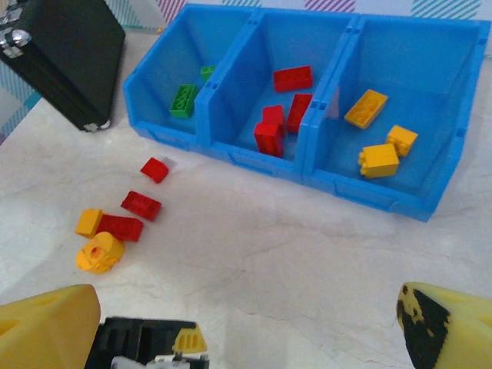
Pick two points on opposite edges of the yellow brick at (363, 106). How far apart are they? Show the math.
True size: about 3.8 cm
Edge pixels: (357, 101), (376, 116)
Size in pixels = sqrt((376 - 357)^2 + (116 - 101)^2) = 24 px
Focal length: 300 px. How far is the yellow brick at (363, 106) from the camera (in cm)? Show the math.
Depth = focal length * true size / size in pixels = 300 * 3.8 / 24 = 47.5 cm
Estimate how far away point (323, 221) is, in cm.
40.7
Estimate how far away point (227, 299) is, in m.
0.389
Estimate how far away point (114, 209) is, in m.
0.501
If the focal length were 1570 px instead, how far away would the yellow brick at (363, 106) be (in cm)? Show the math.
Depth = focal length * true size / size in pixels = 1570 * 3.8 / 24 = 248.6 cm
